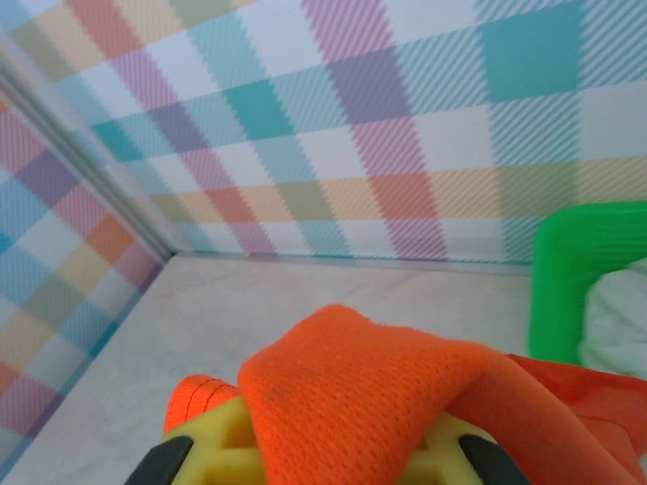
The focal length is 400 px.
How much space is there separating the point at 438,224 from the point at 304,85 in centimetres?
28.3

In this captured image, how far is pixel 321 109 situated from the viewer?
531mm

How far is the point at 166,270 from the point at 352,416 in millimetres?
947

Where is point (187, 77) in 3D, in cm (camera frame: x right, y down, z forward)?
(-19.1, -24.3, 57.4)

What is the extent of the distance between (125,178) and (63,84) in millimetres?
212

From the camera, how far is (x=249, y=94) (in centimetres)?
55.7

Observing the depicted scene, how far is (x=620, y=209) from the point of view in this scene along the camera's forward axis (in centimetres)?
46.4

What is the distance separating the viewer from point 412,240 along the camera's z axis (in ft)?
2.15

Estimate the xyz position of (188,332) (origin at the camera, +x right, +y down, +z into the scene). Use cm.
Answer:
(-24.8, 17.0, 75.5)

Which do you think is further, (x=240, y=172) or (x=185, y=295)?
(x=185, y=295)

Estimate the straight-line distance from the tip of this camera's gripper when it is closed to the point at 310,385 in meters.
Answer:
0.02

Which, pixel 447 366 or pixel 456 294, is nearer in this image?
pixel 447 366

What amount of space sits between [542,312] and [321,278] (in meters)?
0.38

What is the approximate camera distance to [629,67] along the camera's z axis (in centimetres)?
36.9

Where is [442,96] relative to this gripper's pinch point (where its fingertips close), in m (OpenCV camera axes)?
(0.141, -0.205, 0.363)

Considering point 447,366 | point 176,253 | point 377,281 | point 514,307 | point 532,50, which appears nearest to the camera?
point 447,366

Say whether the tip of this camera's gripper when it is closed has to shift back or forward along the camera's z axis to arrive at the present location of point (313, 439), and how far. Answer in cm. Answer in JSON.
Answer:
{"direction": "back", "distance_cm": 3.0}

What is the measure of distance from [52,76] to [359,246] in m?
0.61

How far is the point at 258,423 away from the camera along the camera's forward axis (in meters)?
0.07

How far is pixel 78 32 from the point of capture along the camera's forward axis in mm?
587

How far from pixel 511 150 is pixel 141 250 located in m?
0.83

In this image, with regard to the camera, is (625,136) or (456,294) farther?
(456,294)

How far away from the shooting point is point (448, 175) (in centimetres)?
53.4

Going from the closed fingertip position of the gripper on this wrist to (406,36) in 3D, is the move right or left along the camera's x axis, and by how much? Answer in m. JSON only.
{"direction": "right", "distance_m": 0.093}

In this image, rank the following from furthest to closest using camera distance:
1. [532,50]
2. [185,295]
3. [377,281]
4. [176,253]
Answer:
[176,253], [185,295], [377,281], [532,50]

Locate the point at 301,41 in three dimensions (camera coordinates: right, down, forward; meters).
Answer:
(-0.020, -0.240, 0.470)

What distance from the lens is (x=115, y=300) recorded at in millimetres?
908
